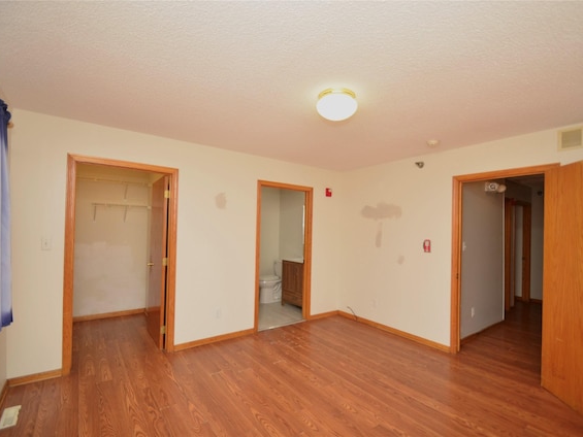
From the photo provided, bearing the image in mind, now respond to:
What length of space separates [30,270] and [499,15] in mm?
3881

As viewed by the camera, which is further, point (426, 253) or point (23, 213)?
point (426, 253)

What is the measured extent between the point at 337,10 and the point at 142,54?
115 cm

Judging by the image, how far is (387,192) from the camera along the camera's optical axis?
414 cm

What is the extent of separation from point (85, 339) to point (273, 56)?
156 inches

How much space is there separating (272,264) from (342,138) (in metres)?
3.72

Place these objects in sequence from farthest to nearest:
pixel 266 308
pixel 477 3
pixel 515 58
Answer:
1. pixel 266 308
2. pixel 515 58
3. pixel 477 3

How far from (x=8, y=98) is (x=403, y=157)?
4.09m

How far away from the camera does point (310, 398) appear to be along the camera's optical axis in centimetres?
242

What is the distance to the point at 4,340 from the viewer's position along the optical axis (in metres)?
2.53

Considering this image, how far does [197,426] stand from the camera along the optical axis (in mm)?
2101

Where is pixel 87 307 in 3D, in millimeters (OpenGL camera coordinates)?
(-3037, -1333, -4369)

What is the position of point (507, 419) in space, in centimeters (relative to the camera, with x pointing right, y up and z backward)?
(165, -154, -211)

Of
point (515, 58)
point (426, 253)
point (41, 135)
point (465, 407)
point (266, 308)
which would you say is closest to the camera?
point (515, 58)

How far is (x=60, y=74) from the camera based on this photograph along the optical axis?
6.50 ft

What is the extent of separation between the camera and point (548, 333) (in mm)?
2521

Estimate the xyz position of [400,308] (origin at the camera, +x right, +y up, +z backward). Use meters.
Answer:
(1.53, -1.25, -3.88)

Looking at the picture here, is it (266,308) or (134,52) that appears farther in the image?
(266,308)

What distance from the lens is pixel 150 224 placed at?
4.49 meters

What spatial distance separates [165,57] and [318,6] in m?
0.97

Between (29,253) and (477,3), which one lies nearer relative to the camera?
(477,3)

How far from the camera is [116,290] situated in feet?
14.9

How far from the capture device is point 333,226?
4849 millimetres
